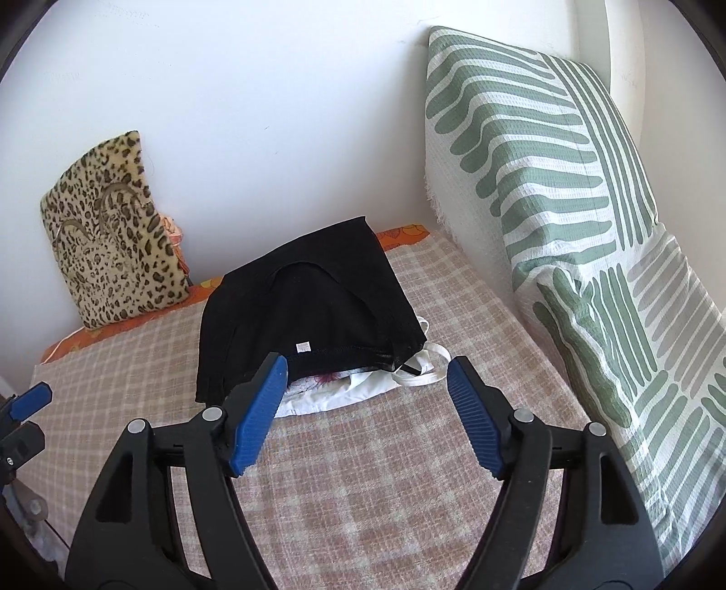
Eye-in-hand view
<question>Which is the more faraway one, the spot at pixel (528, 94) or the spot at pixel (364, 357)?</question>
<answer>the spot at pixel (528, 94)</answer>
<question>The spot at pixel (528, 94) from the spot at pixel (549, 119), distance?</question>
<answer>about 5.7 cm</answer>
<question>Distance from the spot at pixel (203, 140) to the spot at pixel (364, 357)?</question>
<answer>about 46.2 cm</answer>
<question>Is the spot at pixel (316, 267) more than 50 cm from where the picture was taken? (Y/N)</question>
<answer>N</answer>
<question>Figure out whether the spot at pixel (259, 299) or the spot at pixel (549, 119) is nearer the camera.</question>
<answer>the spot at pixel (259, 299)</answer>
<question>How far do you reckon the spot at pixel (316, 267) is from the spot at pixel (207, 111)?</question>
<answer>about 36.9 cm</answer>
<question>So how far away from us is the spot at pixel (203, 140) in this picture?</question>
<answer>about 39.7 cm</answer>
<question>How far is the spot at pixel (207, 111) from where the picture was taken?</question>
<answer>about 36.6 cm</answer>
